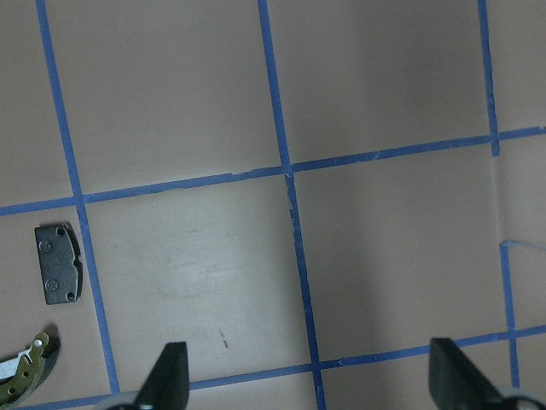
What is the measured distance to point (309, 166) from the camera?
453 millimetres

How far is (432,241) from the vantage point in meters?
0.465

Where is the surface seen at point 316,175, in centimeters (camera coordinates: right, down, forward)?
(4.7, -3.6, 45.4)

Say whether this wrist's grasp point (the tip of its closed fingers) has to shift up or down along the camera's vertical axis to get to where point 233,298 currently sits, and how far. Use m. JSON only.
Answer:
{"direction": "down", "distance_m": 0.050}

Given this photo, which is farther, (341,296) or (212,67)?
(341,296)

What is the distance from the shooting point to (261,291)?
0.465 metres

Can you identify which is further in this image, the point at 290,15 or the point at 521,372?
the point at 521,372

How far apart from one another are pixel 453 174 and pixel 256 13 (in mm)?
288

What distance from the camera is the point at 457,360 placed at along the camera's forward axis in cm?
12.6

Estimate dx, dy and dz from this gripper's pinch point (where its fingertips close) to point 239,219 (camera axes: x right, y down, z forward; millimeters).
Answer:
(-54, -42, 296)

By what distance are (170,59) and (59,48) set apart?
4.79 inches

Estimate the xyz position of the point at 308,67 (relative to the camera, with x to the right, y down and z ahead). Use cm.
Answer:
(3.7, -15.6, 44.3)

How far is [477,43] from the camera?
0.445 m

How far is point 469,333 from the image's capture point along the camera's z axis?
1.563ft

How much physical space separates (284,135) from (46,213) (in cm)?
28.5

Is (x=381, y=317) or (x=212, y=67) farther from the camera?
(x=381, y=317)

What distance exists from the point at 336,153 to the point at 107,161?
25.9cm

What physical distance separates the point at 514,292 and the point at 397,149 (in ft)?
0.737

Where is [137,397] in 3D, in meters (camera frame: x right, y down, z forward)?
(-0.039, 0.054, 0.111)

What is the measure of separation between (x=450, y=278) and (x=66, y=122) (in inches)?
18.78

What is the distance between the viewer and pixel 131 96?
44.1 centimetres

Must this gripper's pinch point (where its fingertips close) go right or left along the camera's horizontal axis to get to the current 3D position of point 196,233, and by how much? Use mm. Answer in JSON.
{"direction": "left", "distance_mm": 103}

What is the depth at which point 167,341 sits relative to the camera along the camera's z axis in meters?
0.468

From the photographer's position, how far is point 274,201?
0.456 metres

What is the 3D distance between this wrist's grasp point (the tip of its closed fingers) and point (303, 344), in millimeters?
331
